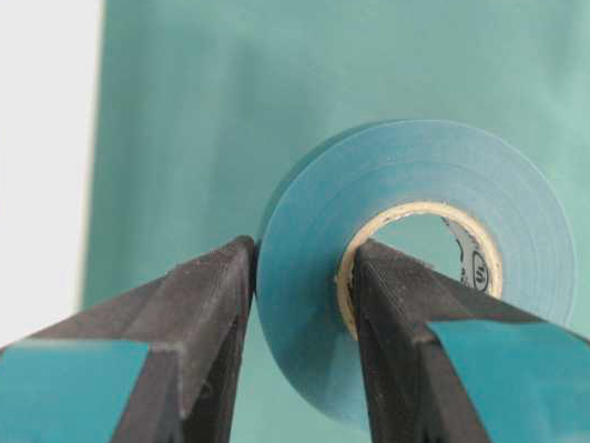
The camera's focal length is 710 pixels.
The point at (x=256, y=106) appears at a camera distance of 223 mm.
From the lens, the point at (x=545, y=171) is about 237 mm away.
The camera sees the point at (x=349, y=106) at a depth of 227 mm.
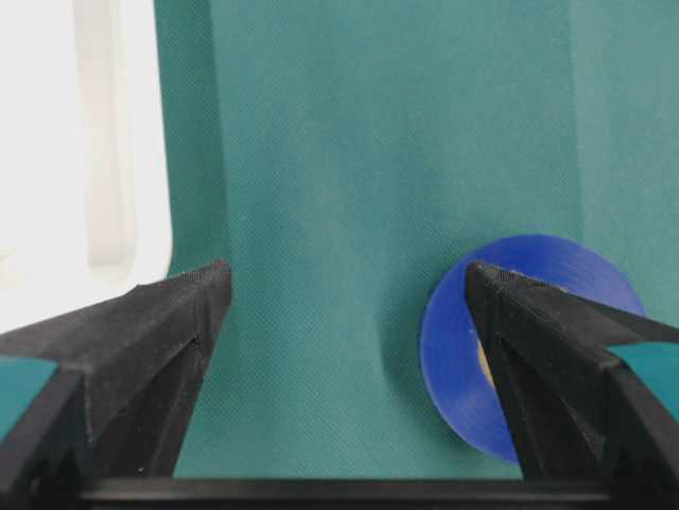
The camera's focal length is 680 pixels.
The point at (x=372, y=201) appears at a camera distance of 237 mm.
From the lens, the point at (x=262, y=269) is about 236 mm away.
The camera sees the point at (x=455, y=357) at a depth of 211 mm.
